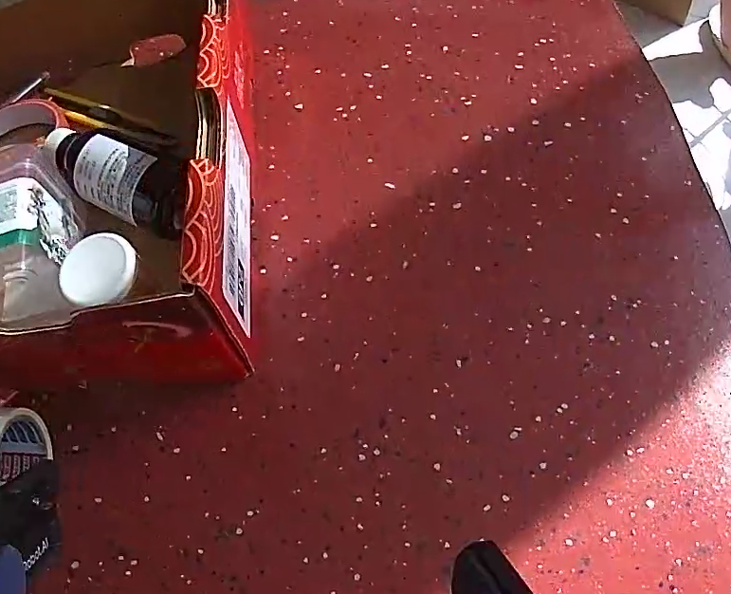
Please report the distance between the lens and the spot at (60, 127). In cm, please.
29.5 centimetres
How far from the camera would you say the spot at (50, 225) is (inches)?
9.6 inches
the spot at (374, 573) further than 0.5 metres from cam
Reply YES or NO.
NO
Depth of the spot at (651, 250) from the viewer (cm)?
28.2 centimetres
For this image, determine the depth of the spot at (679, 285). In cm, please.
27.3 centimetres
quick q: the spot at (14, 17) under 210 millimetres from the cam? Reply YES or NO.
NO
